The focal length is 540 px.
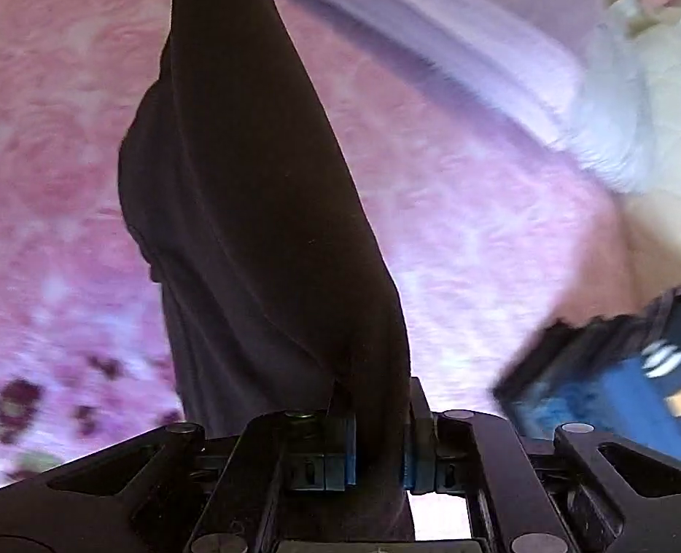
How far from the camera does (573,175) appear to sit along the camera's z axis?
1.144m

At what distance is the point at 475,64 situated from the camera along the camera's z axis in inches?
36.46

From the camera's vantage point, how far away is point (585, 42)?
2.850 feet

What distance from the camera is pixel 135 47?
65.5cm

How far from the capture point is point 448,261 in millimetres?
810

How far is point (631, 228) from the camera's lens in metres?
1.165

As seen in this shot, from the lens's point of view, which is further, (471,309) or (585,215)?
(585,215)

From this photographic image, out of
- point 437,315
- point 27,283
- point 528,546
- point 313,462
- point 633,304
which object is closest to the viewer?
point 528,546

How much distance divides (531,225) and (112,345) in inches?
30.02

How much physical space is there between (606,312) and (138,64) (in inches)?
36.71

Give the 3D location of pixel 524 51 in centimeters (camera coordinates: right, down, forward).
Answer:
(31.6, -39.0, 86.0)

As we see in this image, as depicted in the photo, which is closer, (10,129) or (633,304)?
(10,129)

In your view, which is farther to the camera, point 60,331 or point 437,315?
point 437,315

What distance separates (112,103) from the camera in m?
0.604

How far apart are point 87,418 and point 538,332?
2.257 feet

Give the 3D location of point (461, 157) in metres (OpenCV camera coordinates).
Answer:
(0.213, -0.209, 0.939)

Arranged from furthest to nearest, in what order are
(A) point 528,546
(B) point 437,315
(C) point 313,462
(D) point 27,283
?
1. (B) point 437,315
2. (D) point 27,283
3. (C) point 313,462
4. (A) point 528,546

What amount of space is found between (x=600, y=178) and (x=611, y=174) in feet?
0.117

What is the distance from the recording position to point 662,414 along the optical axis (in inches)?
22.55

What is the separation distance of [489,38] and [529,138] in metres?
0.313

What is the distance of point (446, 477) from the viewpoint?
0.095 metres

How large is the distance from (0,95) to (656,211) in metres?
1.266

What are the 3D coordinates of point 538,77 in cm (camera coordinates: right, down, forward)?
(34.9, -35.3, 88.8)
